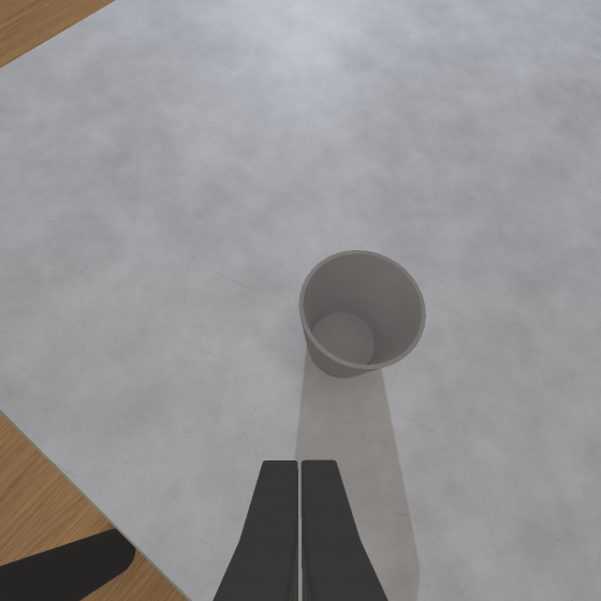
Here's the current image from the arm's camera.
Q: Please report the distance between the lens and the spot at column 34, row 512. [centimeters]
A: approximately 91 cm
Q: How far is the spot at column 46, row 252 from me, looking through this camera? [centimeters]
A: approximately 38 cm
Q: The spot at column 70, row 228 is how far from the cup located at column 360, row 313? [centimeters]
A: approximately 28 cm
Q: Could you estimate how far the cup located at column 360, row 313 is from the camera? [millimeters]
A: approximately 371 mm
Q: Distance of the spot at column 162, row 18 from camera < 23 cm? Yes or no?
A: no
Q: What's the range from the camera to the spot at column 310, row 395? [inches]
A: approximately 14 in
